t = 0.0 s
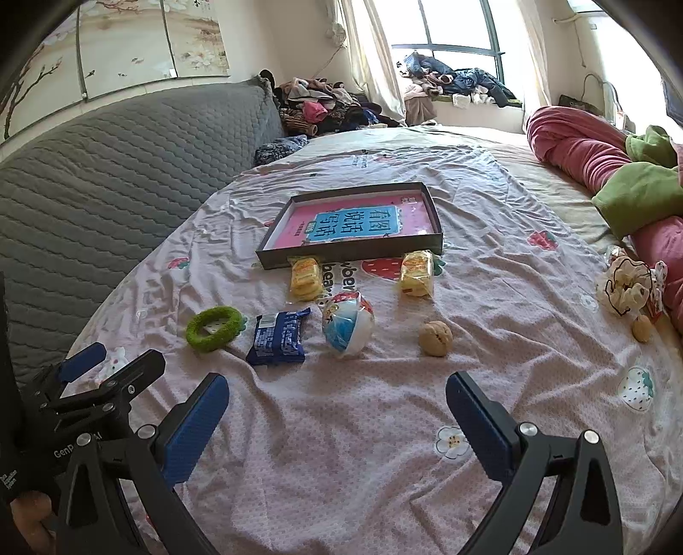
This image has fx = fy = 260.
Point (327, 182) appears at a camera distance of 67 centimetres.
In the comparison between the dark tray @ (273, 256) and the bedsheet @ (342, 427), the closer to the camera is the bedsheet.
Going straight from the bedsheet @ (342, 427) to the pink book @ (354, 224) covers 37 centimetres.
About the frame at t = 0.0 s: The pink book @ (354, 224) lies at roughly 48 centimetres from the camera.
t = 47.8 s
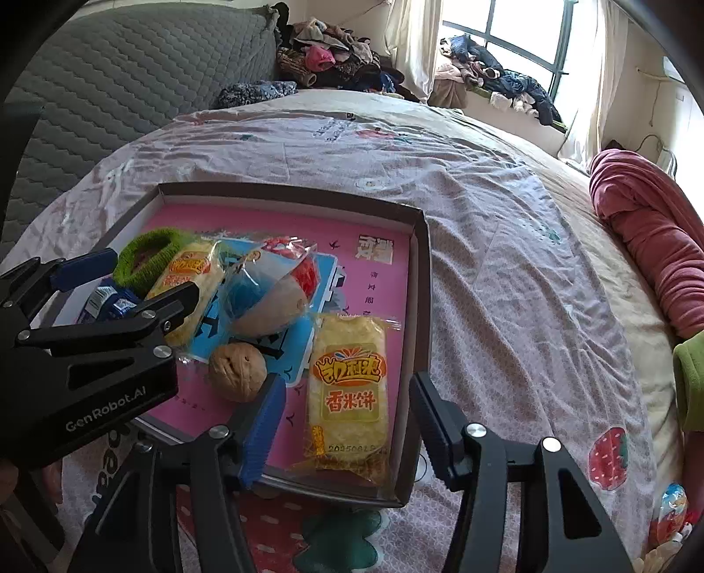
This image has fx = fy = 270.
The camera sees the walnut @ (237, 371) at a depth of 13 centimetres.
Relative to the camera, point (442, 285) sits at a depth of 21 centimetres.
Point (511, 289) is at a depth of 22 centimetres.
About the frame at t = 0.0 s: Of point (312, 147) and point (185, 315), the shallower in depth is point (185, 315).
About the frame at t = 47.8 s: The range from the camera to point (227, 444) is 7 centimetres.
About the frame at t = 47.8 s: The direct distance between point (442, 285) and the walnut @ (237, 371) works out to 17 centimetres.
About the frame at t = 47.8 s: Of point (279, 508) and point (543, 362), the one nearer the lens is point (279, 508).
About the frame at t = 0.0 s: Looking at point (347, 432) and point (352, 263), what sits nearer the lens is point (347, 432).
